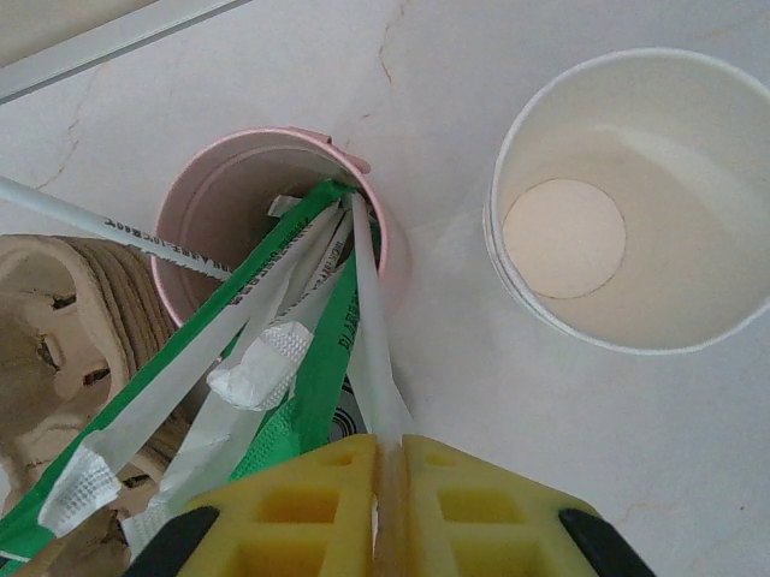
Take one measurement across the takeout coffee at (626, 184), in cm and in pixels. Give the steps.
Physical span ≈ 8.6 cm
Edge pixels: (626, 51), (626, 352)
Span in the image = 352 − 51 = 301 px
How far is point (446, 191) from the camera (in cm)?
28.4
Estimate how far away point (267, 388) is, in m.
0.098
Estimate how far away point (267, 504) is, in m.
0.069
